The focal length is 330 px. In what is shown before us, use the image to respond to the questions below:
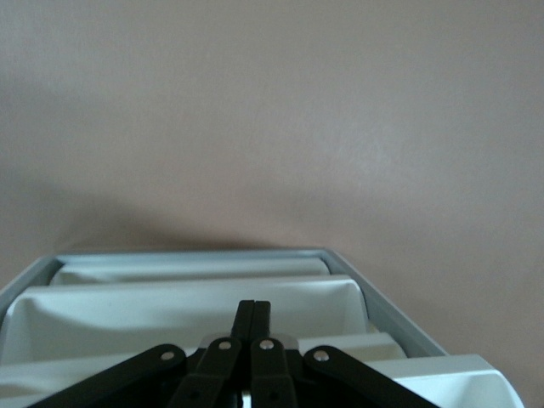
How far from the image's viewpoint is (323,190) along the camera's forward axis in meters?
0.346

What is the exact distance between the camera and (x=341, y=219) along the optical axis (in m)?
0.358

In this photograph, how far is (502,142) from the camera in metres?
0.380

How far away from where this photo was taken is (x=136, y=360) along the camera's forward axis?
4.29 inches

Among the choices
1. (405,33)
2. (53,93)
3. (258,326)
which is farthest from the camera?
(405,33)

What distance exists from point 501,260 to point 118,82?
485mm

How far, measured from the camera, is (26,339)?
0.223m

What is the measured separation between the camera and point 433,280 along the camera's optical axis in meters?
0.406

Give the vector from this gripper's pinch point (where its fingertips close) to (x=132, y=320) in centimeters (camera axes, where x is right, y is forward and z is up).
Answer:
(-9.6, 8.0, -2.2)

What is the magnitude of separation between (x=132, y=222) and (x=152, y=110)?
0.106 metres

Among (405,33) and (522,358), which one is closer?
(405,33)

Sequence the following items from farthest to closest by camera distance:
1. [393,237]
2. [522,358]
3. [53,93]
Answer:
[522,358]
[393,237]
[53,93]

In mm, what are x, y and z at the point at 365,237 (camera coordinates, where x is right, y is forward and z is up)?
(103, 370, -34)

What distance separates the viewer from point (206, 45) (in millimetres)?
290

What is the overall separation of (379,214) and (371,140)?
0.272 feet

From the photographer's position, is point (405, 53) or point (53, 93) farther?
point (405, 53)

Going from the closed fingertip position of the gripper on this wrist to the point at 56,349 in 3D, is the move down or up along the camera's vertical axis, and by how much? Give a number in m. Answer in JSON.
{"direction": "down", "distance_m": 0.039}

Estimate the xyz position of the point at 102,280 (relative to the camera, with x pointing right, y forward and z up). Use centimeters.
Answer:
(-15.2, 29.0, -6.4)

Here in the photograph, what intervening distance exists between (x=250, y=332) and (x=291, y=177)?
22.1cm

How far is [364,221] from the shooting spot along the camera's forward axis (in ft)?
1.197

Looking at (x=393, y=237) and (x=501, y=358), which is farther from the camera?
(x=501, y=358)

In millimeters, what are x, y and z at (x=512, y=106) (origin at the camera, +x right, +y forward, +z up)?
(272, 372, 115)

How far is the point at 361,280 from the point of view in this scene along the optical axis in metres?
0.281

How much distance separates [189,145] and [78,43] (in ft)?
0.390

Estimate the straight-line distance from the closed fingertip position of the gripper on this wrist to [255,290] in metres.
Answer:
0.093

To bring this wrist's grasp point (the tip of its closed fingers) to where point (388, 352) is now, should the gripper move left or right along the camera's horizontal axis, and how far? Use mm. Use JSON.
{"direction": "right", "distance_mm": 84}

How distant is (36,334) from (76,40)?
230mm
